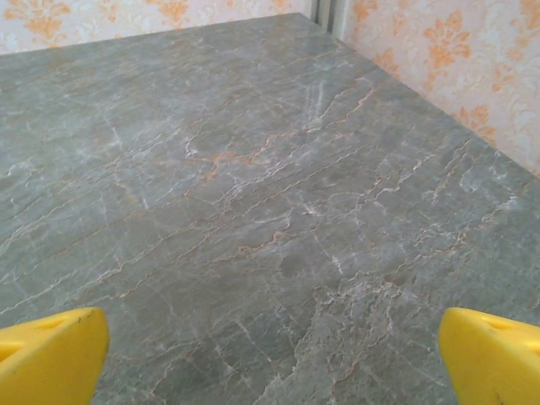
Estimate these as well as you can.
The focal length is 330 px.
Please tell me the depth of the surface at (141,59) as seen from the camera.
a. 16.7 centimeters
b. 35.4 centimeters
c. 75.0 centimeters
b
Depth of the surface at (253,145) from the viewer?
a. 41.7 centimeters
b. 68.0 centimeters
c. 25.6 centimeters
c
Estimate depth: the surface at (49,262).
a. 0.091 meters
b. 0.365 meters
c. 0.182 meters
c
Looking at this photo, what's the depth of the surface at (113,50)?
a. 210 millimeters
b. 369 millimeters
b
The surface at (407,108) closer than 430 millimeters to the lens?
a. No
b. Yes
b
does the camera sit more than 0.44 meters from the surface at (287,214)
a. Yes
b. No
b
